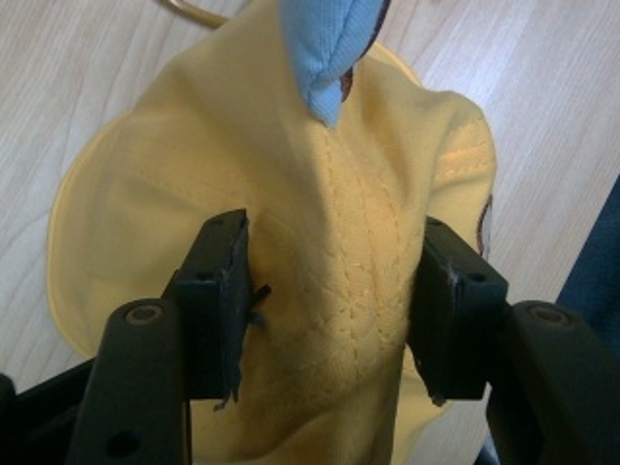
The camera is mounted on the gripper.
1. Point <227, 177> from point <572, 148>, distance? (in cm)
19.9 cm.
2. How far from the camera would you say point <227, 177> is? (in cm)
10.7 cm.
3. Distance from point <68, 243> to point <582, 167>? (in cm)
25.8 cm.
4. What's the range from the camera to point <572, 148>? (in cm)
22.6 cm.
5. I want to know how far point <582, 167> is from the camera. (in cm)
22.7 cm.
